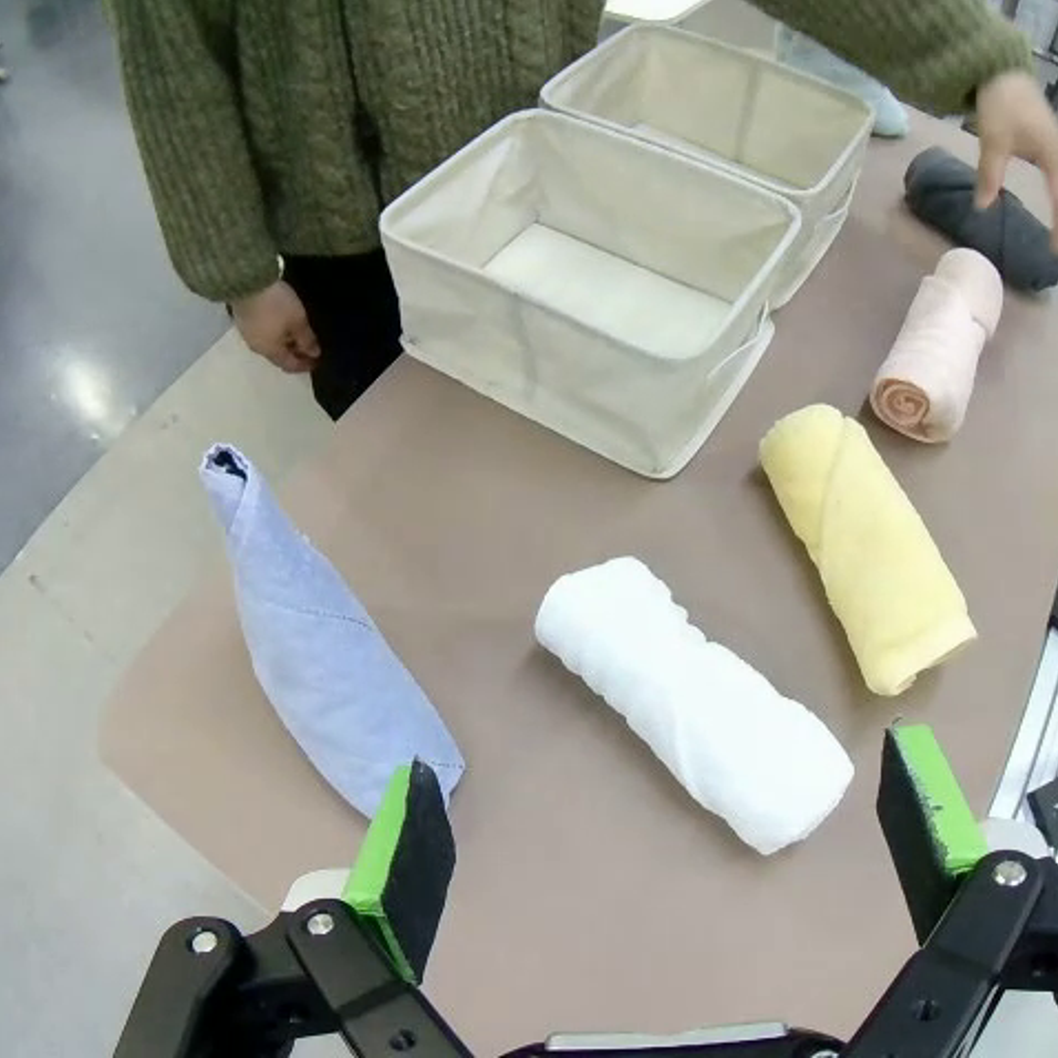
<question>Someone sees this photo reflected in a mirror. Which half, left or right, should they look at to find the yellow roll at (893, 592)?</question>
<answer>left</answer>
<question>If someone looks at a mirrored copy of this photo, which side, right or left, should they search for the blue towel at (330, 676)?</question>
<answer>right</answer>
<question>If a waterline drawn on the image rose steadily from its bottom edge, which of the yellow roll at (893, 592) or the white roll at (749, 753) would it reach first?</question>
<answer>the white roll</answer>
